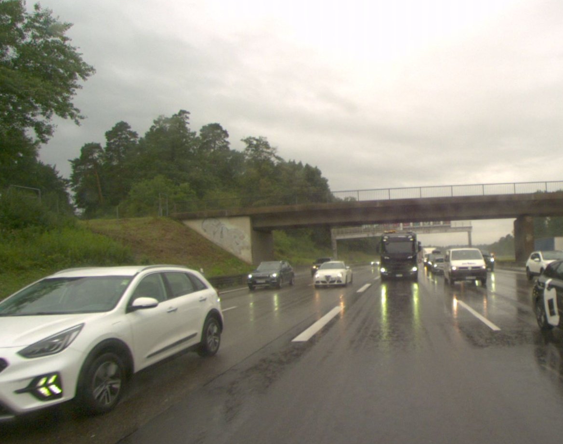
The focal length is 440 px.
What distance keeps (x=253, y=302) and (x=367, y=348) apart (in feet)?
37.4

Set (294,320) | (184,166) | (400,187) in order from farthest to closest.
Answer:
(184,166)
(400,187)
(294,320)

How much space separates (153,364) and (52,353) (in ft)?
4.70

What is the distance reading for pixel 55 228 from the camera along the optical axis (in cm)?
2423

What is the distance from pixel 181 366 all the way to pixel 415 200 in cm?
3149

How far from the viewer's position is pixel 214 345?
25.5 ft

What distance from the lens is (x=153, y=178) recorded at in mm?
60871

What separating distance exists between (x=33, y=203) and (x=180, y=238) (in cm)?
1183

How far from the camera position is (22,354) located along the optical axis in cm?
492

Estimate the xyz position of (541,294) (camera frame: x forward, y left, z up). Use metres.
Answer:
(7.23, -4.85, -1.33)

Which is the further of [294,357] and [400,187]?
[400,187]

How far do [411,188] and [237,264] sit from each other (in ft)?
50.8

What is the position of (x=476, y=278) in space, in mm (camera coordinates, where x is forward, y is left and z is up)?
(20307, -9826, -2751)

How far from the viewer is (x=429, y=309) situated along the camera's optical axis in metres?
12.4

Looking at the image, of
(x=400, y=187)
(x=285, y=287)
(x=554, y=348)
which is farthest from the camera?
(x=400, y=187)

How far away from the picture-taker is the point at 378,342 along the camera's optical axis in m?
8.23

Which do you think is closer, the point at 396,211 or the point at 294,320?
the point at 294,320

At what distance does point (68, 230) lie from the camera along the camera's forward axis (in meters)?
24.5

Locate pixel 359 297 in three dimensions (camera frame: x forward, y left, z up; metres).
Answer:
(18.26, -3.39, -3.16)

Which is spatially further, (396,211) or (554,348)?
(396,211)

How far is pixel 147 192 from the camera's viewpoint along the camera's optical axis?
2388 inches

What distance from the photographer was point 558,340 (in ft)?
22.2

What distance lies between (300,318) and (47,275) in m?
12.2
